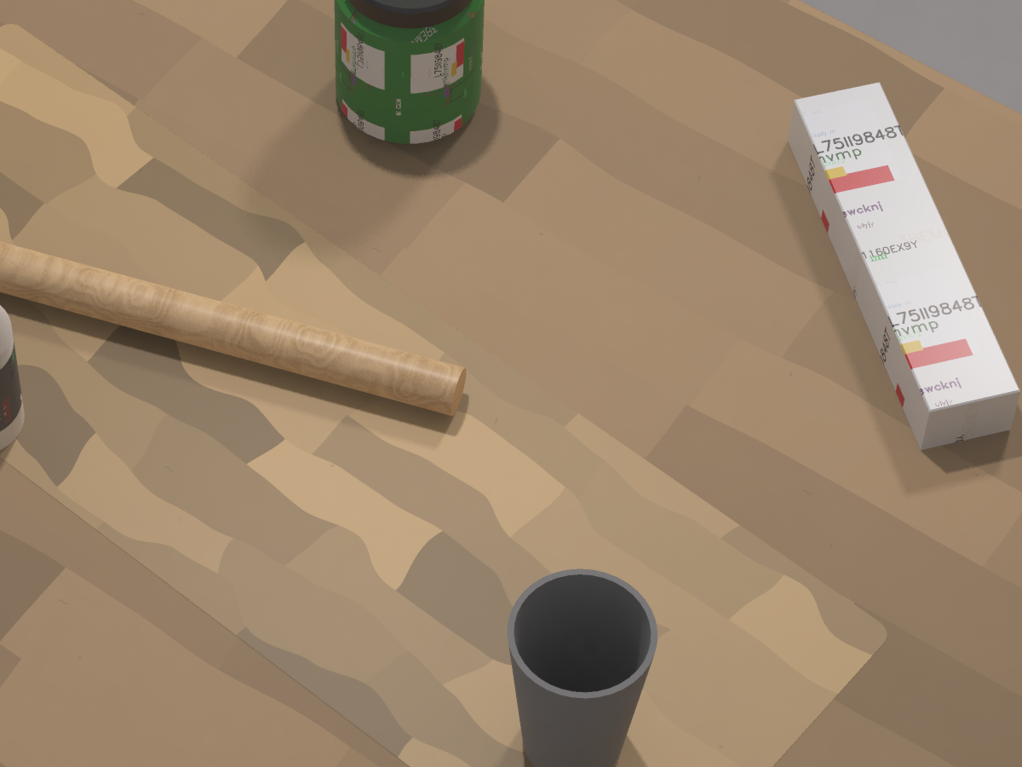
the box how wide
~0.06 m

How far off is the cup from whoever took this picture?
~1.60 m

